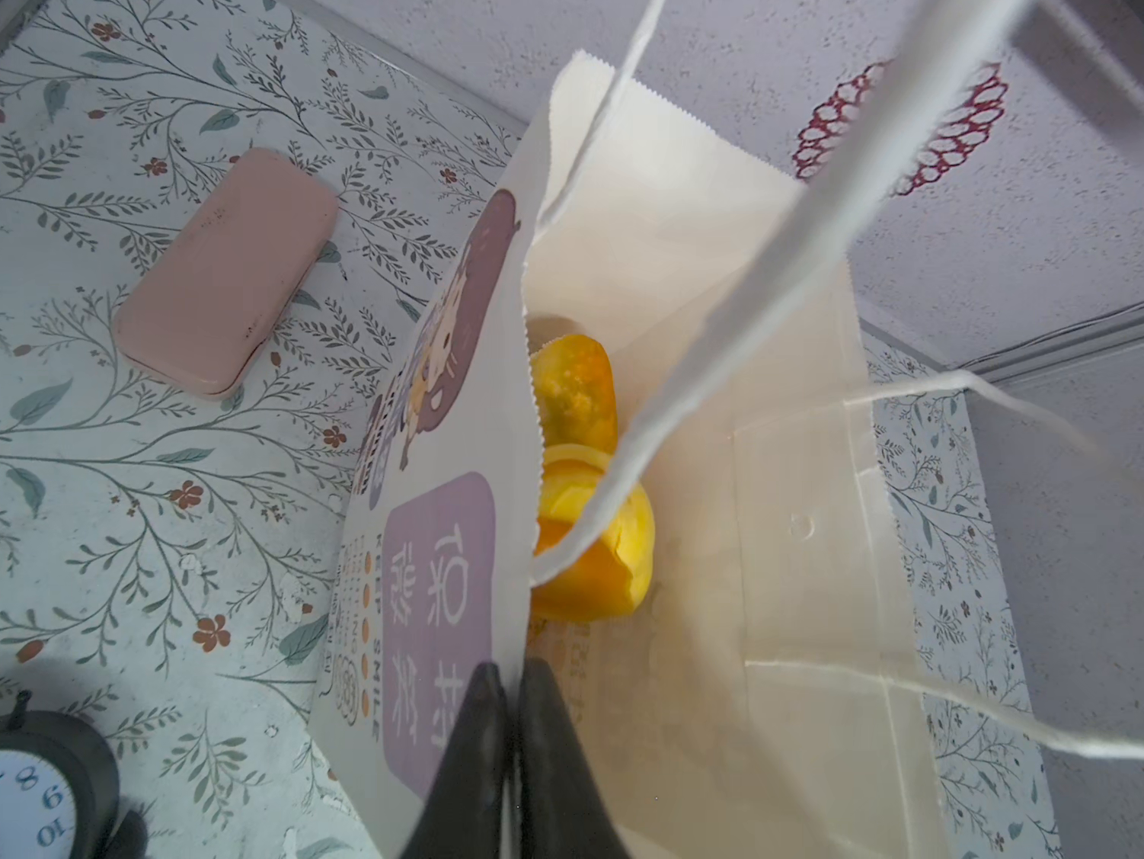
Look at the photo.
[INFO] closest between the small pink case seen at 196,317 and the black alarm clock seen at 14,790: The black alarm clock
[INFO] length estimate for the small pink case seen at 196,317: 0.164 meters
